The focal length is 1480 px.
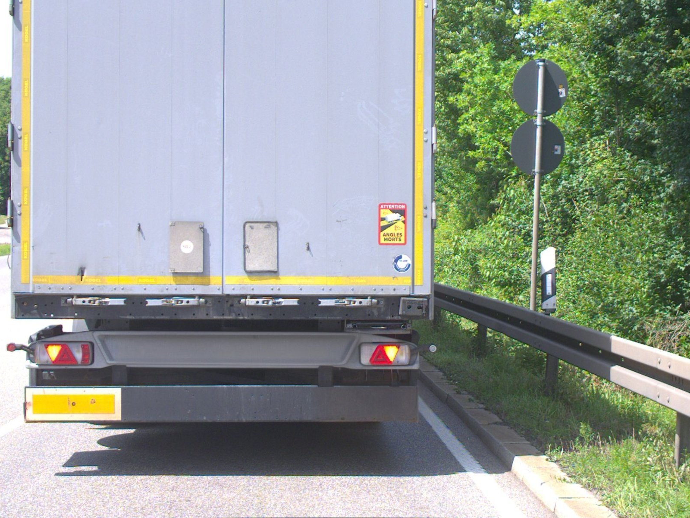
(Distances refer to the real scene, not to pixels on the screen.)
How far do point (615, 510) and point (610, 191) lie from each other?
1366 cm

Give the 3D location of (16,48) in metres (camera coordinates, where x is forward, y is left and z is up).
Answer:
(8.69, 1.94, 1.23)

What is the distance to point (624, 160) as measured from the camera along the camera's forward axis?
20833mm

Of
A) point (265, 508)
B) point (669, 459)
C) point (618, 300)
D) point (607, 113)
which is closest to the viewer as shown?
point (265, 508)

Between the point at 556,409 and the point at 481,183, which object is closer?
the point at 556,409

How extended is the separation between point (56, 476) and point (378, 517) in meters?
2.20

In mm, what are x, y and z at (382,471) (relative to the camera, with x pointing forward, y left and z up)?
(9318, -237, -1328)

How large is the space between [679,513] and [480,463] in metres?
2.33

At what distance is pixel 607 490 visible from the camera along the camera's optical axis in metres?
8.00

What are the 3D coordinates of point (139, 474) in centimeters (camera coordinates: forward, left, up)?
(919, 128, -133)

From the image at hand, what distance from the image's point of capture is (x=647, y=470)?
828 cm

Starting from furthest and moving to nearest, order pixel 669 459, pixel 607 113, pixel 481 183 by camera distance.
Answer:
pixel 481 183
pixel 607 113
pixel 669 459

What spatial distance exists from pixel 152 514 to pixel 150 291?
1403 mm

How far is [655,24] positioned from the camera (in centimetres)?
1768

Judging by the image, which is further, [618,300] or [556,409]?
[618,300]

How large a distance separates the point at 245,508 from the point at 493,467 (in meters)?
2.05

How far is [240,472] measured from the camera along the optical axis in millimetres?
9316

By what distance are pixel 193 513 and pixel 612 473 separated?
2.42 metres

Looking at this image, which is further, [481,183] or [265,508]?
[481,183]

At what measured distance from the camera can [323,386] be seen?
30.3 feet

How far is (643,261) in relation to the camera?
18.8 m

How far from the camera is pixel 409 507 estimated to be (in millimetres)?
8289

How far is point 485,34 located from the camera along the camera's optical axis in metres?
31.9
